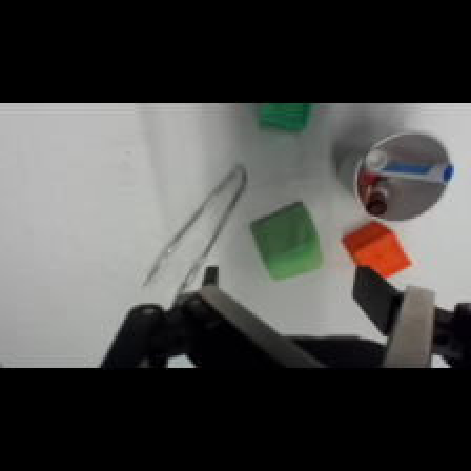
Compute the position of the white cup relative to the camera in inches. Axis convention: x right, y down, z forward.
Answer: (7.1, -2.8, 10.8)
